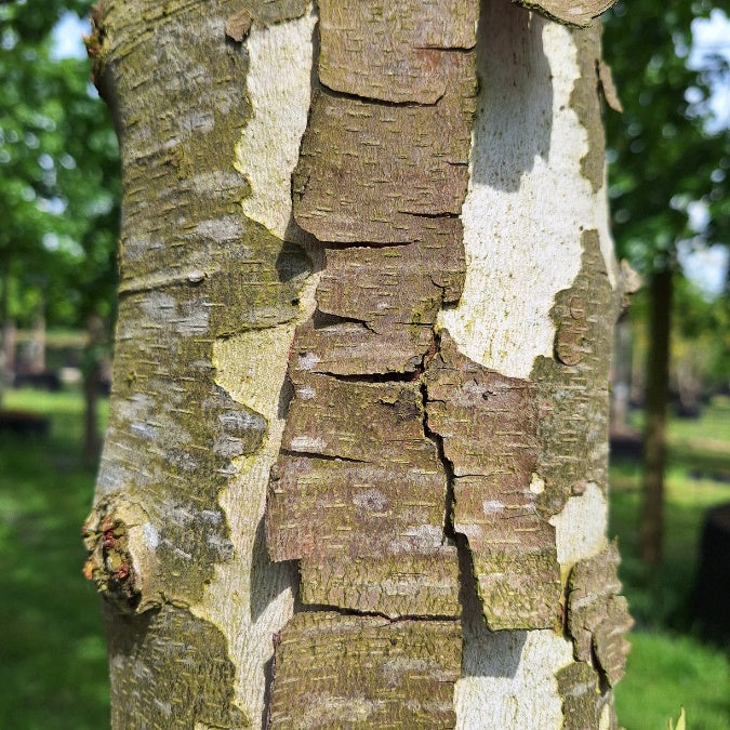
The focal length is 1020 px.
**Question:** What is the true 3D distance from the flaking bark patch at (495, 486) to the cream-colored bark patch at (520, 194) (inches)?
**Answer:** 4.8 inches

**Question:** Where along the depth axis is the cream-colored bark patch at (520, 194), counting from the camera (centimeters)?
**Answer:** 42.1 centimeters

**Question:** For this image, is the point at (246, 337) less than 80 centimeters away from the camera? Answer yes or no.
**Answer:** yes

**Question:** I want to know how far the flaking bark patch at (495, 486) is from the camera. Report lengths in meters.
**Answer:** 0.392 meters

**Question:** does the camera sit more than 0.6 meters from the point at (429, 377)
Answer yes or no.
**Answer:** no

